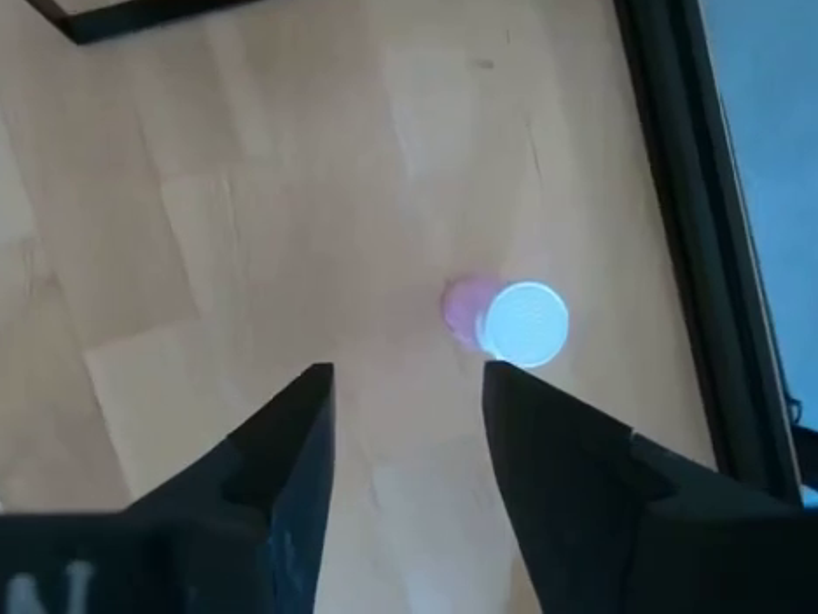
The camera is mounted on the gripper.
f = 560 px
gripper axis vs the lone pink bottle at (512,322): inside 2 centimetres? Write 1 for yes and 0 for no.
0
